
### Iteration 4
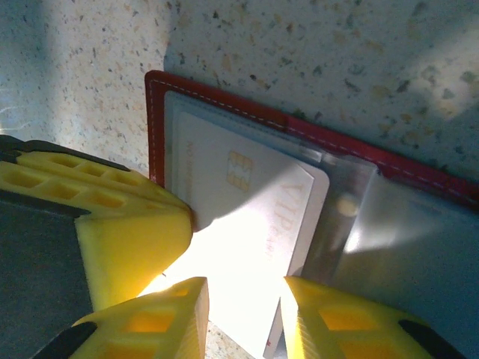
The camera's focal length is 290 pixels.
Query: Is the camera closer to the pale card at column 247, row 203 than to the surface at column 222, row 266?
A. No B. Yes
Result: B
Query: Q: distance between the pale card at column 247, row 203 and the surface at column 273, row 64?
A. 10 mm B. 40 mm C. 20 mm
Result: B

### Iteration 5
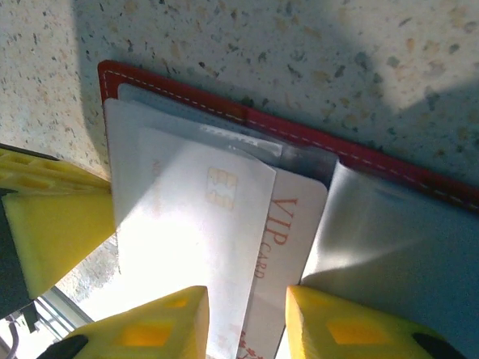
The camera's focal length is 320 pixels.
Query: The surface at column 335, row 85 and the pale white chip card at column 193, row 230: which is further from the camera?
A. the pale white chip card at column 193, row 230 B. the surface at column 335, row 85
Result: A

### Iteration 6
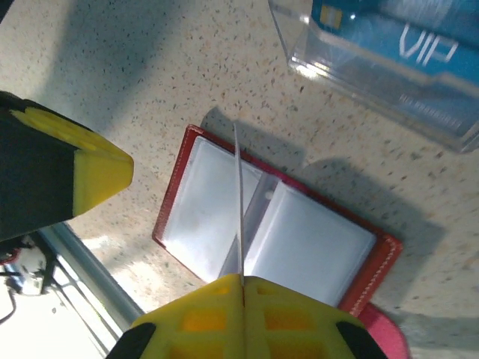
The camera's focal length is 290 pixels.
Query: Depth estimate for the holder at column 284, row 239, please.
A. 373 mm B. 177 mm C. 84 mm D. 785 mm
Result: B
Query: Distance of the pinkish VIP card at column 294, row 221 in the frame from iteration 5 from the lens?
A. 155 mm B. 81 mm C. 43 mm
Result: B
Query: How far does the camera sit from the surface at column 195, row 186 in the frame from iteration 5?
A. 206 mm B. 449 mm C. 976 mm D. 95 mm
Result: D

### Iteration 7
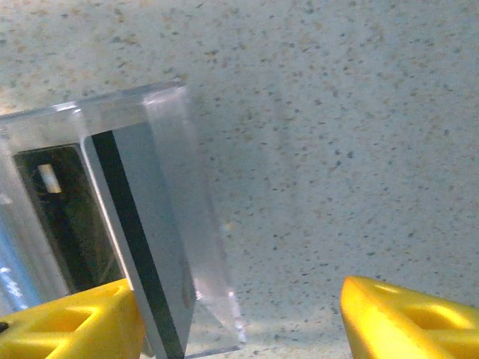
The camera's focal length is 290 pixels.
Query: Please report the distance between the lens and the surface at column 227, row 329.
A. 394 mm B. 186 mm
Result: B
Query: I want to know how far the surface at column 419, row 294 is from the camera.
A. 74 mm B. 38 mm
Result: A
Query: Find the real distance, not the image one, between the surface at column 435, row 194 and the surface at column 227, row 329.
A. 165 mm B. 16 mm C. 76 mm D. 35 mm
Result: A

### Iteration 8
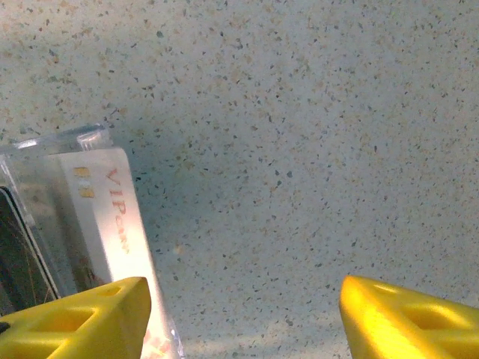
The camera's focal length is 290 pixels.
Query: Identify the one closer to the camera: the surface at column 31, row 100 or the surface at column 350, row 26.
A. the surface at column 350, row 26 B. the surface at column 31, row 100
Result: B
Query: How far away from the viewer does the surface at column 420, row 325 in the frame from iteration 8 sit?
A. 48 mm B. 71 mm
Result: B
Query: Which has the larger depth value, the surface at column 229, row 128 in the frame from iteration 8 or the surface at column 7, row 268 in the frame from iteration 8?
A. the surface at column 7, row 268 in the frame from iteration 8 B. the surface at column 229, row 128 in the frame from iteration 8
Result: B
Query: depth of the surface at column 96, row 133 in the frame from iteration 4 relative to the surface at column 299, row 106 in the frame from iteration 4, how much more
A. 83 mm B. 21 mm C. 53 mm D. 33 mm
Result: A
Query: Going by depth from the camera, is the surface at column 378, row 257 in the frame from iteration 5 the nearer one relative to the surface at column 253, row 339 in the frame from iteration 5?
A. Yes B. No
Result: A
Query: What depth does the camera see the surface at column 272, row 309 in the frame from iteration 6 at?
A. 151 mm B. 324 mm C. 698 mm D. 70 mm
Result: D
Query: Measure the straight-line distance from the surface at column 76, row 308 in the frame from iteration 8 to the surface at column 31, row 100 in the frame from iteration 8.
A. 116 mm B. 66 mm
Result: A
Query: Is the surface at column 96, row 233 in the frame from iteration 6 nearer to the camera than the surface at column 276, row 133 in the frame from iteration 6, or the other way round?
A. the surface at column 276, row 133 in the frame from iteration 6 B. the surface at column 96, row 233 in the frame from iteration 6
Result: A
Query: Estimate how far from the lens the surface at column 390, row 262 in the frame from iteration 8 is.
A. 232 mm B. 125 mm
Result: A
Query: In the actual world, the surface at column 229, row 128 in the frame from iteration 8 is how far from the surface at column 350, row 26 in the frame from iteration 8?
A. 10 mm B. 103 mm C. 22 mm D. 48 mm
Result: B
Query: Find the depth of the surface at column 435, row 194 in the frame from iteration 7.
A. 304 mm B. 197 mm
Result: B
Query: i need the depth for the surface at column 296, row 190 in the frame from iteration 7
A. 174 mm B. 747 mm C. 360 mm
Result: A
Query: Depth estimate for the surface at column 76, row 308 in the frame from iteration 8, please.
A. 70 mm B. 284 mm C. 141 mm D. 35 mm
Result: A
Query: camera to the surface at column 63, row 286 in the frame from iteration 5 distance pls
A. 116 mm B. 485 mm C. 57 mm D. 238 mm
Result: D
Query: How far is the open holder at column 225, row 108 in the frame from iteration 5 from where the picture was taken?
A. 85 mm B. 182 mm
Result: A
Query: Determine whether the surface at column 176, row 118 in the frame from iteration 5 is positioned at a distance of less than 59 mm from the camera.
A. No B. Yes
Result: A
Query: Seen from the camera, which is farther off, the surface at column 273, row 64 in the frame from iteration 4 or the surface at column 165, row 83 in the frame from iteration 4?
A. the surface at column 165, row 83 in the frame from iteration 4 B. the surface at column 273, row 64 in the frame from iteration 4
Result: A
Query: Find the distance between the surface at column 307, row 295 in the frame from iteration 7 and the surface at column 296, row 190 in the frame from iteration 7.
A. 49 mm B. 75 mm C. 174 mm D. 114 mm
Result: B
